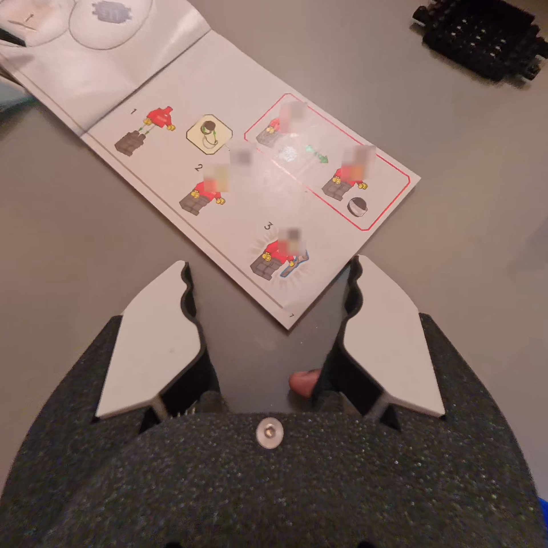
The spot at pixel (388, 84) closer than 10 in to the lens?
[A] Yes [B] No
A
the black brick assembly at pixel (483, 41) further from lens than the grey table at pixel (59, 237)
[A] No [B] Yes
B
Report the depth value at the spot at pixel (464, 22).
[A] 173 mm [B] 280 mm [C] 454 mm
A
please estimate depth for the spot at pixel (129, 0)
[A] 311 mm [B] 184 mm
B
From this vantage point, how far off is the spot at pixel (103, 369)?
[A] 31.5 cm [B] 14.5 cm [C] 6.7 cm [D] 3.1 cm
C
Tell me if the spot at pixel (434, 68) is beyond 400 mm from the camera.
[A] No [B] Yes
A
